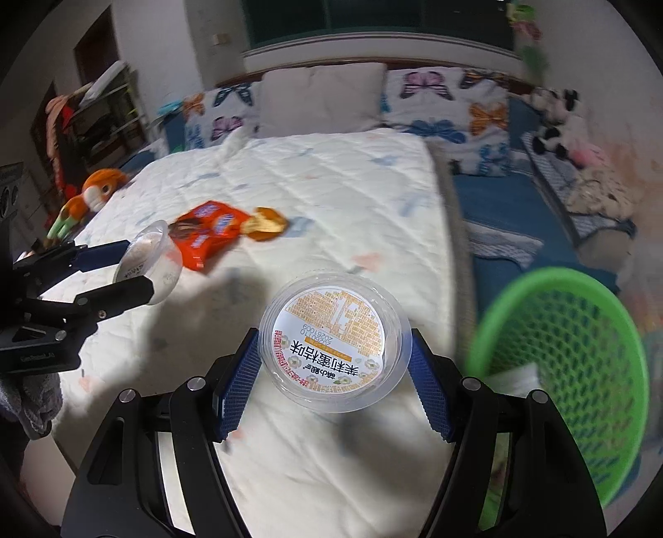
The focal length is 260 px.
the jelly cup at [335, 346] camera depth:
11.2 cm
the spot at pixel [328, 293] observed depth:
12.4 cm
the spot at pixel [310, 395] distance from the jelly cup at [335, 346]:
2.5 cm
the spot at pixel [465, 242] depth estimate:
25.9 cm
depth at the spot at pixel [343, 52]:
130.6 cm
